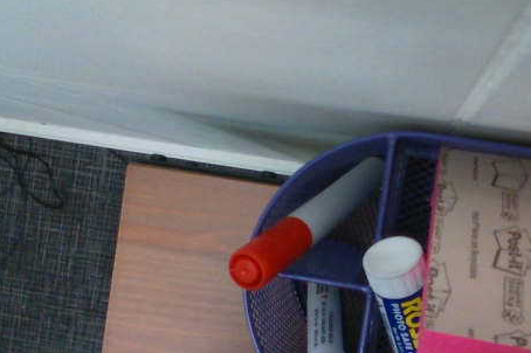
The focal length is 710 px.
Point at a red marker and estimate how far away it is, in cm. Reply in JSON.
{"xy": [287, 241], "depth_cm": 24.5}
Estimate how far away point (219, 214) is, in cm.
36.1
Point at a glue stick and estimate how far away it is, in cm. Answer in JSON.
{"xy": [393, 262], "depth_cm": 23.0}
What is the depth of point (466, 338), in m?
0.19
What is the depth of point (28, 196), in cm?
117.3
